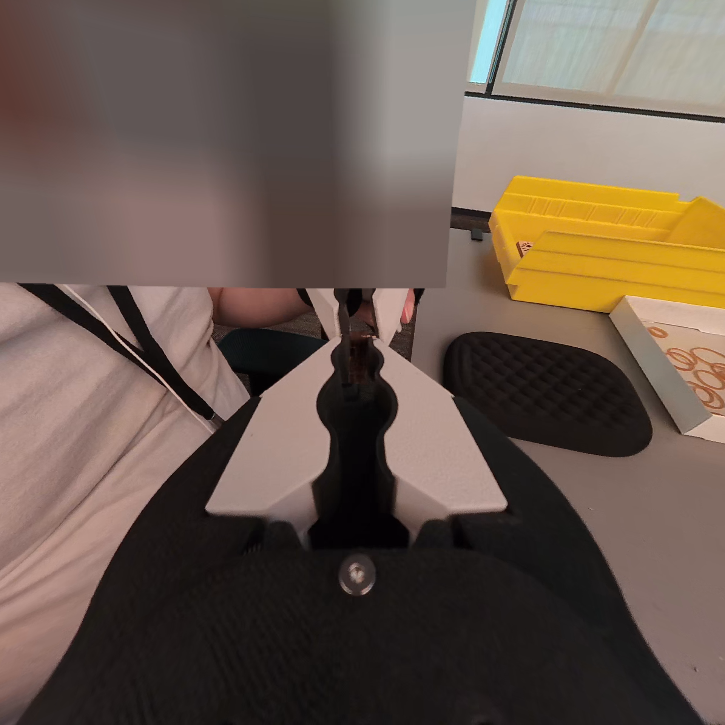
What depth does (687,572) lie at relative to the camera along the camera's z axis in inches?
8.11

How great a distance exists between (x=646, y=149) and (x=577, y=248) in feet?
8.997

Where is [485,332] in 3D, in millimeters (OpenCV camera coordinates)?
(138, -34, 342)

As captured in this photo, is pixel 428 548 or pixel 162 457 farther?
pixel 162 457

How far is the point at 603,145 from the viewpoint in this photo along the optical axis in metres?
2.093

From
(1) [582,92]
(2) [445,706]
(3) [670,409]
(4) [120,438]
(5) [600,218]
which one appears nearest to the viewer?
(2) [445,706]

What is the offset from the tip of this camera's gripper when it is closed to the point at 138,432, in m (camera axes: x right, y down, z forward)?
(-0.165, 0.065, 0.074)

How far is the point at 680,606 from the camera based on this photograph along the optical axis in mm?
193

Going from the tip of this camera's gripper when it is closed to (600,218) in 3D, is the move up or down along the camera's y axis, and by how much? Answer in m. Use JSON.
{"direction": "up", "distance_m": 0.222}

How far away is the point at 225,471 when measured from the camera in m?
0.072

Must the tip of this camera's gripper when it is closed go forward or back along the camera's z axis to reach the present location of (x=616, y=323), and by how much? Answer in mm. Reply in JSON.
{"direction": "forward", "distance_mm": 238}

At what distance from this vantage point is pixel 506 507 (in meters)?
0.064

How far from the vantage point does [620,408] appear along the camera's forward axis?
0.912ft

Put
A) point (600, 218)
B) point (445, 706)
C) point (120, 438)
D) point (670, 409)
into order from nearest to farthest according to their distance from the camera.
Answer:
1. point (445, 706)
2. point (120, 438)
3. point (670, 409)
4. point (600, 218)

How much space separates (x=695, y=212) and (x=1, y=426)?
79.1cm

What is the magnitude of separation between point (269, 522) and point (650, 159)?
3200 mm

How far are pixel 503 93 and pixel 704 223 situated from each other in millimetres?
2327

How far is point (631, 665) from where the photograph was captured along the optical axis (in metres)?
0.044

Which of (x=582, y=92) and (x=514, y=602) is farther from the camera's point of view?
(x=582, y=92)

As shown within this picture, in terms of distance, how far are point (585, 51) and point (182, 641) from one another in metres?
3.013

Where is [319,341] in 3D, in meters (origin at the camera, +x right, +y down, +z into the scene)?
(-0.070, -0.033, 0.493)

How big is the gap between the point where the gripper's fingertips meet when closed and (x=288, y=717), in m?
0.129

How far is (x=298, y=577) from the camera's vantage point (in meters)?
0.050

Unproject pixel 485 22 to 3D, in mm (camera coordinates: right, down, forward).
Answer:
(755, -2085, 1863)

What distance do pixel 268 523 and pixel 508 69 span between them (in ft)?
9.484

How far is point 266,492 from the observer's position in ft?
0.219

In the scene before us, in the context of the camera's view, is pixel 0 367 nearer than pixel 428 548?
No
